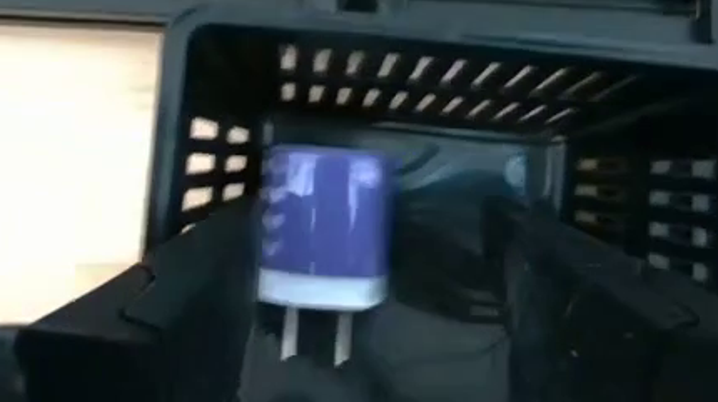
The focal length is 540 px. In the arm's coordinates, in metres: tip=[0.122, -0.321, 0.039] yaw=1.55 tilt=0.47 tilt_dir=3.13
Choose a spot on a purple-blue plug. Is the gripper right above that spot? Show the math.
Purple-blue plug: at (321, 236)
Spot straight below the gripper: (367, 213)
Gap right in the image ≈ -0.011 m
Gap up in the image ≈ -0.005 m
Image right, in the arm's axes = (cos(yaw), sin(yaw)) = (cos(1.55), sin(1.55)) = (0.021, 1.000)
Image up, in the arm's axes = (-sin(yaw), cos(yaw)) = (-1.000, 0.021)
Move = gap right · image right + gap up · image up = -0.011 · (0.021, 1.000) + (-0.005) · (-1.000, 0.021) = (0.005, -0.011) m
Target = tip + move = (0.122, -0.321) + (0.005, -0.011) = (0.127, -0.332) m
Length of the move = √(0.005² + (-0.011)²) = 0.012 m
Lined up (within 0.02 m)? 0.012 < 0.02, so yes
